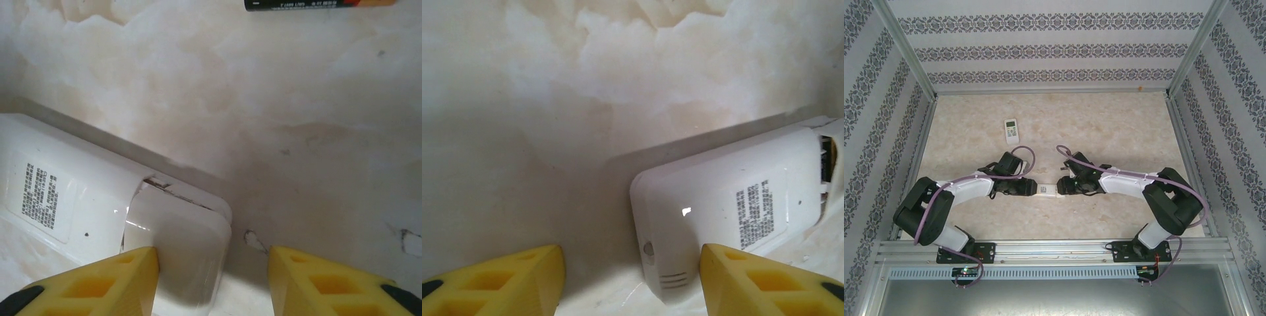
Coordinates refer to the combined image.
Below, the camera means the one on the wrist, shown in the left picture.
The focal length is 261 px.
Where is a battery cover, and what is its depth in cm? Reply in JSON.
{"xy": [179, 244], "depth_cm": 8.9}
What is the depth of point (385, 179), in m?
0.081
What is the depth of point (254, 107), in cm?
9.4
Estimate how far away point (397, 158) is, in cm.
7.9
